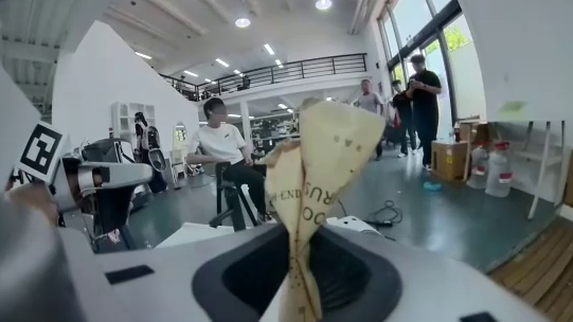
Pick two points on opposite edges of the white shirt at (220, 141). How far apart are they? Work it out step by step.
Actual span ≈ 48.4 cm
Opposite edges: (193, 134), (242, 147)
Span in pixels = √((242 − 193)² + (147 − 134)²) = 51 px
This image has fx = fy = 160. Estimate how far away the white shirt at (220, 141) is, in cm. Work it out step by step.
Distance from the camera = focal length × actual span ÷ span in pixels = 160 × 48.4 ÷ 51 = 151.8 cm
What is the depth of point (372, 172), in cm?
251.4
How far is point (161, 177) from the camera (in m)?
2.537
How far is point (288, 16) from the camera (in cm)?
581.9
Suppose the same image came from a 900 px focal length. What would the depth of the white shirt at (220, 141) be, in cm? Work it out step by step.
Distance from the camera = focal length × actual span ÷ span in pixels = 900 × 48.4 ÷ 51 = 854.1 cm
